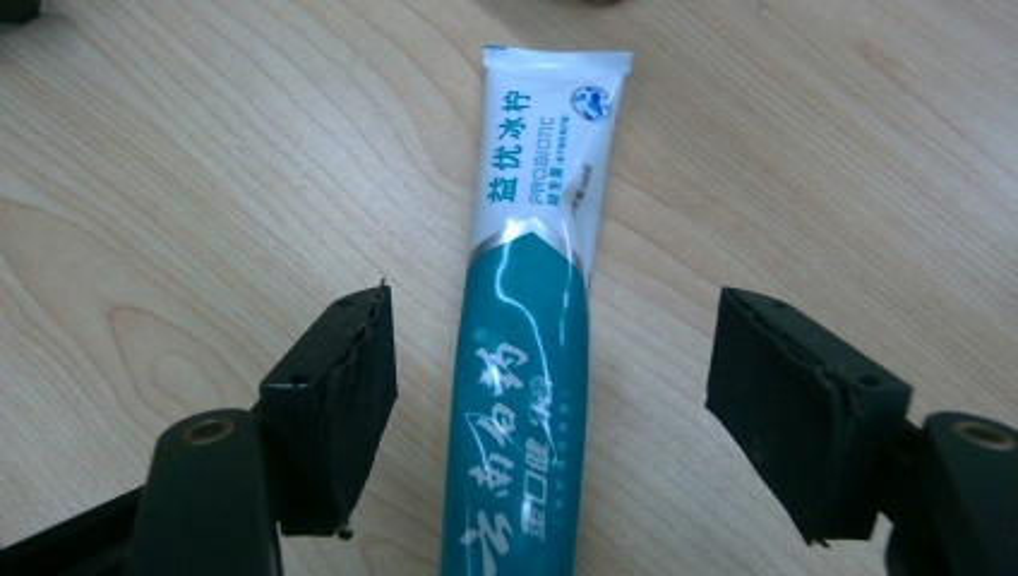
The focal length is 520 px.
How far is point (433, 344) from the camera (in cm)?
15.0
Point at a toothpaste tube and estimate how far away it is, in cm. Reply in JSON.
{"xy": [553, 90], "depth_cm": 15.3}
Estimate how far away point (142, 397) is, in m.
0.143
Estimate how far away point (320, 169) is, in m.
0.161
